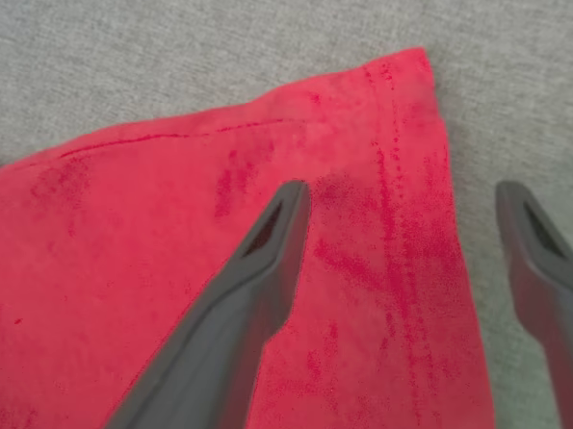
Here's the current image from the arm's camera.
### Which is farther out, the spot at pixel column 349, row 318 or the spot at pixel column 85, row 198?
the spot at pixel column 85, row 198

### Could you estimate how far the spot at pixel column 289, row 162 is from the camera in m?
approximately 0.133 metres

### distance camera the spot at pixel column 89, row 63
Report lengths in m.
approximately 0.159 metres

